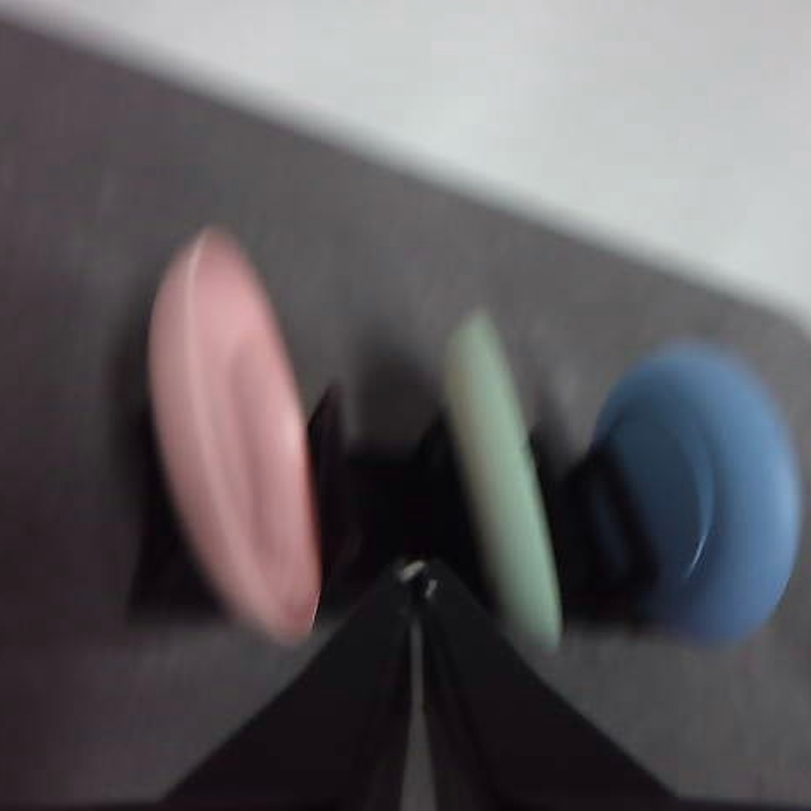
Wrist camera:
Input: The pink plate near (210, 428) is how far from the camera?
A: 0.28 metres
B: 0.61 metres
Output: A
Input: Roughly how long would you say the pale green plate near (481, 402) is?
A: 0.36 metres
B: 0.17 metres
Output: B
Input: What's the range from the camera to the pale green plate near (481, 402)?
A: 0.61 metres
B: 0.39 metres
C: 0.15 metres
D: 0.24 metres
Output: B
